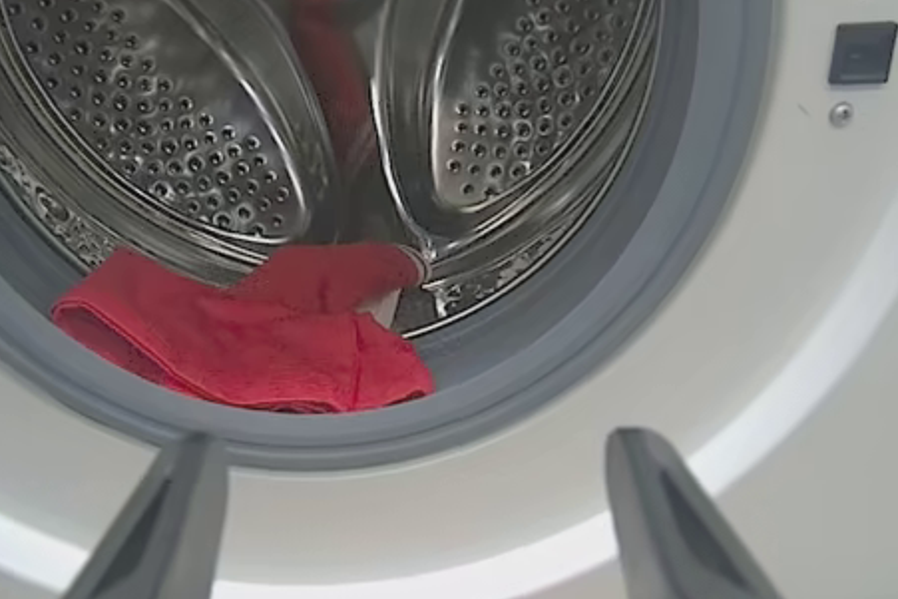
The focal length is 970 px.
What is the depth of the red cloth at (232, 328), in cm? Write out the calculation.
Physical span ~ 12.8 cm
Edges: (62, 328), (389, 328)
Span in the image = 389 - 62 = 327 px
Distance = focal length * physical span / span in the image = 970 * 12.8 / 327 = 38.0 cm
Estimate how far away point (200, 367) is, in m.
0.389
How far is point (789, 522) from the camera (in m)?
0.415
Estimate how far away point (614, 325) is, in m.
0.378
